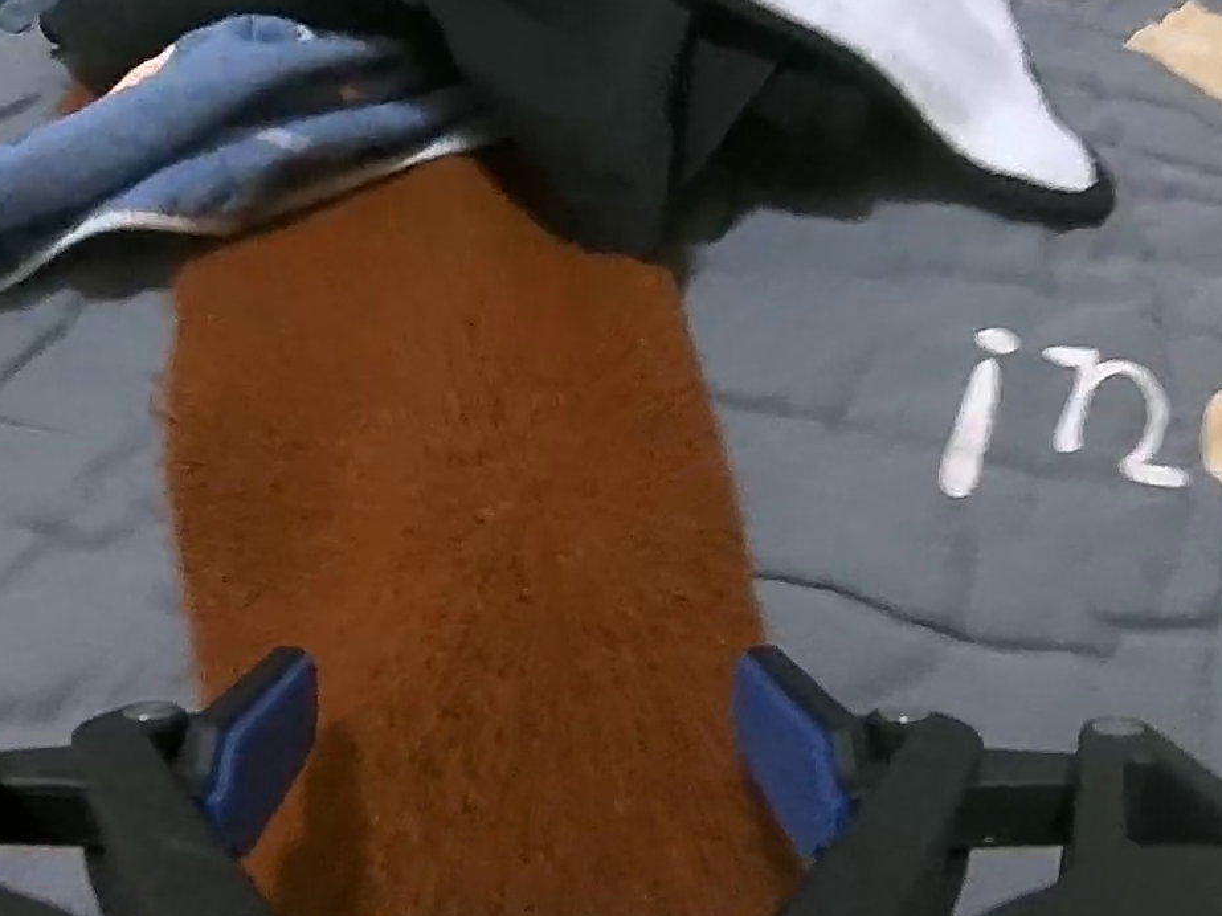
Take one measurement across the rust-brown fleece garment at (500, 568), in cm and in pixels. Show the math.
Real span ≈ 12.6 cm
Endpoints: (191, 620), (740, 529)
Span in pixels = √((740 - 191)² + (620 - 529)²) = 556 px
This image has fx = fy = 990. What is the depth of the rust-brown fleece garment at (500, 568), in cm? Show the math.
Distance = focal length × real span / span in pixels = 990 × 12.6 / 556 = 22.4 cm
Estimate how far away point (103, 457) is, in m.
0.252
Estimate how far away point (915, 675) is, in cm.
19.8
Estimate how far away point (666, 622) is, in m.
0.199
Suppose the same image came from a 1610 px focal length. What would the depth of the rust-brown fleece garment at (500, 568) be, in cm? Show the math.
Distance = focal length × real span / span in pixels = 1610 × 12.6 / 556 = 36.5 cm
